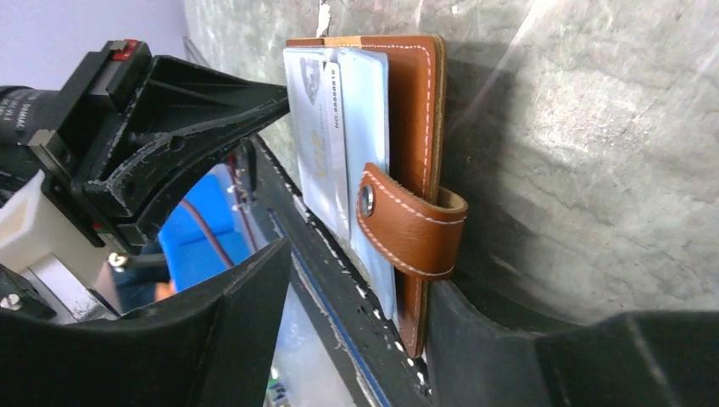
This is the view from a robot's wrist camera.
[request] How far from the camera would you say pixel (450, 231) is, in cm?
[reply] About 9 cm from the camera.
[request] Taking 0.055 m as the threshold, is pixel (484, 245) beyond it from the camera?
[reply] Yes.
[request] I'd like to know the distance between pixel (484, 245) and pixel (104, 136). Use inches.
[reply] It comes to 7 in.
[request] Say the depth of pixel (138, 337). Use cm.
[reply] It's 5 cm away.
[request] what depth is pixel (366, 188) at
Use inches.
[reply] 4 in from the camera.
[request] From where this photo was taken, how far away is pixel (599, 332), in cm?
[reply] 4 cm.
